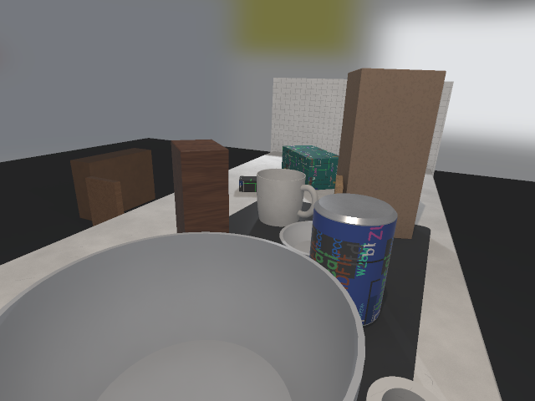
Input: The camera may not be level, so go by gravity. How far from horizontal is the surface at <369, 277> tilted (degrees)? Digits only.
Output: 90
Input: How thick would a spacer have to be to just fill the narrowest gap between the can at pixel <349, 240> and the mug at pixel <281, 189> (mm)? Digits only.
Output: 149
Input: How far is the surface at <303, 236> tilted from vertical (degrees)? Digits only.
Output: 42
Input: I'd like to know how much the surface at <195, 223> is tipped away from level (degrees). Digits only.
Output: 90
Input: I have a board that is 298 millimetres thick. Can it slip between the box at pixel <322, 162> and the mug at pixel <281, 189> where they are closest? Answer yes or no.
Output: no
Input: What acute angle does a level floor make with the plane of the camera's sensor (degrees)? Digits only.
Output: 71
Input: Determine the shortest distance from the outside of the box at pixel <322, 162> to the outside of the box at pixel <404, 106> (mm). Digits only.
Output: 119
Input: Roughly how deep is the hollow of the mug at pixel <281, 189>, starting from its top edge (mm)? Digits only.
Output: 75
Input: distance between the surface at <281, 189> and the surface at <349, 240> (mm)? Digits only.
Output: 227
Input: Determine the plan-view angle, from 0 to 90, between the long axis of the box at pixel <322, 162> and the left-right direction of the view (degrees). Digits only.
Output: 72
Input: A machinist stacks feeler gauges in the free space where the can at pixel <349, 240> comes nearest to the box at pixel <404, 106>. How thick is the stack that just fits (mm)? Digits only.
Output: 135
